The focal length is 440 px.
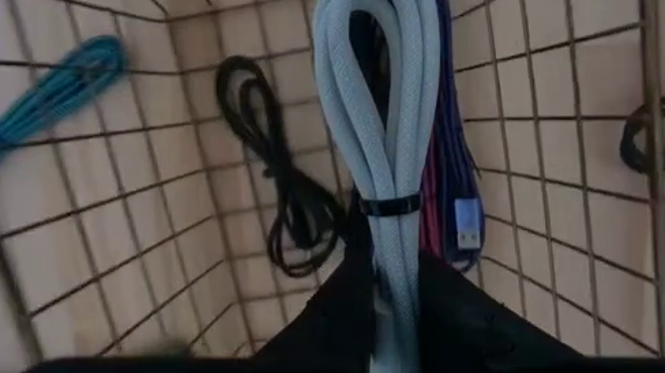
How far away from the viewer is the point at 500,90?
10.02 inches

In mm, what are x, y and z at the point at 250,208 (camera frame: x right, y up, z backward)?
(-50, -14, -271)

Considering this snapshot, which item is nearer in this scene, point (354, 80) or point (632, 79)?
point (354, 80)

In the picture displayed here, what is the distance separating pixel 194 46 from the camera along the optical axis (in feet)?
0.843

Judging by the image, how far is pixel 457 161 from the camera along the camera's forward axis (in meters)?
0.240

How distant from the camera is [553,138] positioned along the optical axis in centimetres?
25.7

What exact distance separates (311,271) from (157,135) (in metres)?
0.122

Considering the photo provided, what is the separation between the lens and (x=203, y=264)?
277mm

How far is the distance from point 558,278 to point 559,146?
8.4cm

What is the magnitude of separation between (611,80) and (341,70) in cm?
23.1

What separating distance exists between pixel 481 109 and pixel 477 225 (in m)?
0.069

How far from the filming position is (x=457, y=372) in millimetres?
70

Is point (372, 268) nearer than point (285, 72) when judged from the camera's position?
Yes

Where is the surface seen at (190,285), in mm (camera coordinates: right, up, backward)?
(-86, -60, -270)

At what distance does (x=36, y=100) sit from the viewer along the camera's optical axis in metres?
0.257

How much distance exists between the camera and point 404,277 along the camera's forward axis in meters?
0.092

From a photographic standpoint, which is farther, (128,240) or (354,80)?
(128,240)

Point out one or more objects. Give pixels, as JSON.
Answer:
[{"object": "black cable", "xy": [280, 170]}, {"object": "teal cable", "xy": [14, 130]}]
